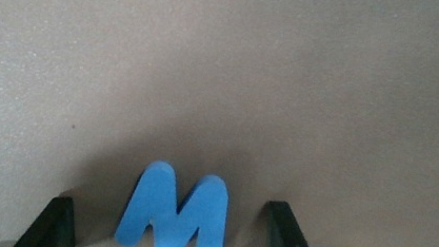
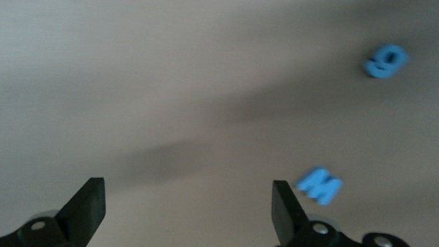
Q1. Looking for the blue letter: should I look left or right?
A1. right

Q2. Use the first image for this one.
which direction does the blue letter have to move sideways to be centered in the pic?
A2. right

